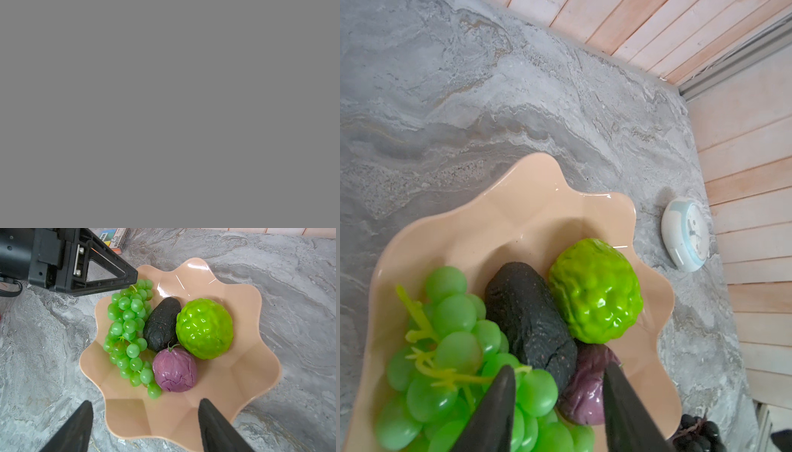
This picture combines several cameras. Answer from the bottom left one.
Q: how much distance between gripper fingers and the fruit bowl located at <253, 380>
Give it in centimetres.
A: 13.9 centimetres.
